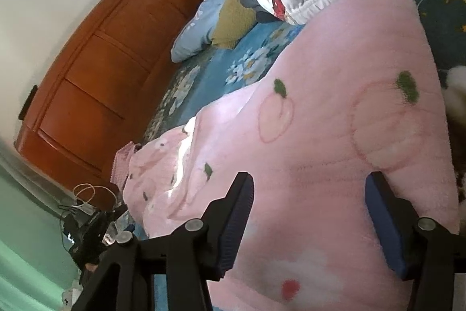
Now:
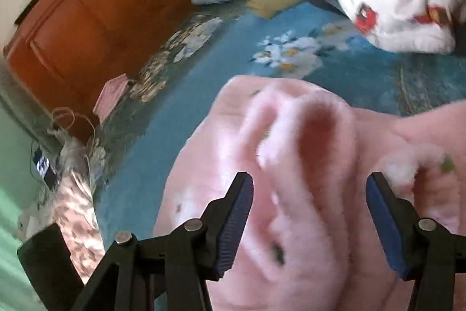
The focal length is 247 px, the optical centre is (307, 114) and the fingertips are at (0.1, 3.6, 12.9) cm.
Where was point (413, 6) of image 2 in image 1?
out of view
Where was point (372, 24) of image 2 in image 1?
[283, 9]
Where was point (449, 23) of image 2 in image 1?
out of view
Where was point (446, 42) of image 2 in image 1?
out of view
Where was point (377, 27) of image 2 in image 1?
[286, 8]
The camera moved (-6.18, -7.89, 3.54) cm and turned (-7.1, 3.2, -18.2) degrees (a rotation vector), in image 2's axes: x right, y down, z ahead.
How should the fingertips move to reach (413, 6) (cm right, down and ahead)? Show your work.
Same point in image 1: out of view, so can't triangulate
Depth by eye ≈ 18.1 cm
Right of the camera ≈ 8.9 cm
Down from the camera ≈ -9.1 cm
Offset = (right, down, depth) - fingertips = (8.9, -9.1, 18.1) - (0.1, 3.6, 12.9) = (8.8, -12.7, 5.2) cm
If I closed now, would that point be between the fingertips? no
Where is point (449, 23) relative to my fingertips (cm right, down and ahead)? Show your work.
Same point in image 1: out of view, so can't triangulate
Depth by eye ≈ 18.1 cm
Right of the camera ≈ 12.5 cm
Down from the camera ≈ -8.0 cm
Offset = (right, down, depth) - fingertips = (12.5, -8.0, 18.1) - (0.1, 3.6, 12.9) = (12.4, -11.6, 5.2) cm
If I closed now, would that point be between the fingertips? no
